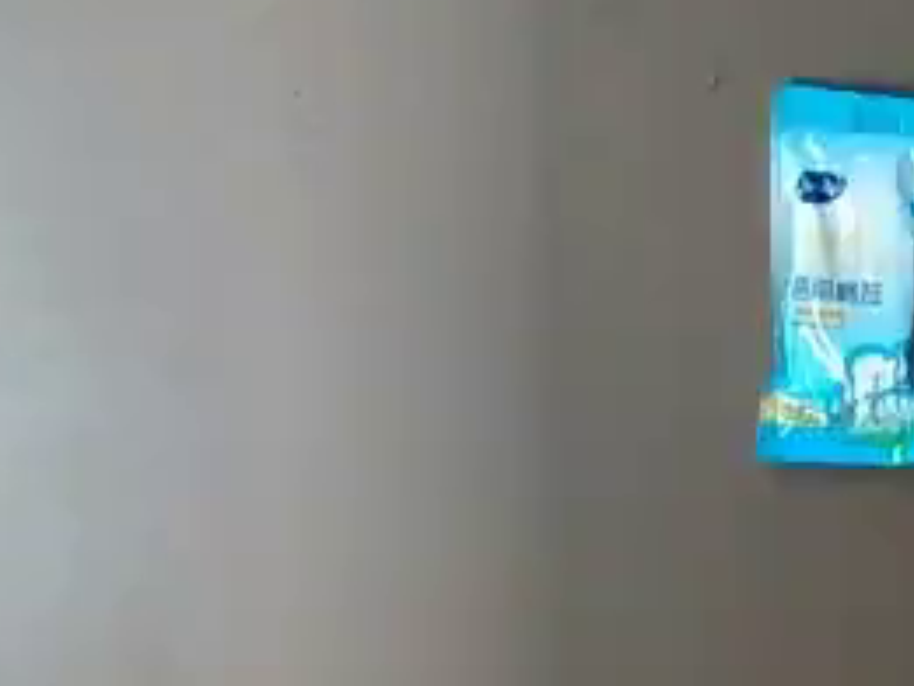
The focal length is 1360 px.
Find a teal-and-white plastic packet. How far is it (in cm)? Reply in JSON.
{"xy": [870, 169], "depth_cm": 61.1}
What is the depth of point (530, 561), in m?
0.676
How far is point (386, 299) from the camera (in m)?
0.645
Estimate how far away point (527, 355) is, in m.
0.650
